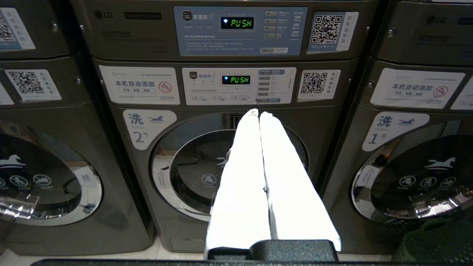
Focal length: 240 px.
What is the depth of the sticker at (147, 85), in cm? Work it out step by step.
Real size ≈ 18.1 cm
Opposite edges: (105, 84), (177, 86)
Apparent size = √((177 − 105)² + (86 − 84)²) = 72 px
Depth = focal length × real size ÷ apparent size = 240 × 18.1 ÷ 72 = 60.3 cm
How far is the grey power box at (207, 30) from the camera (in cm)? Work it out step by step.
Real size ≈ 65.0 cm
Opposite edges: (82, 30), (368, 30)
Apparent size = 368 − 82 = 286 px
Depth = focal length × real size ÷ apparent size = 240 × 65.0 ÷ 286 = 54.5 cm
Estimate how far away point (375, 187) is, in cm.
88.3
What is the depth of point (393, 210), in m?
0.95
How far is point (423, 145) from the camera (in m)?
0.76
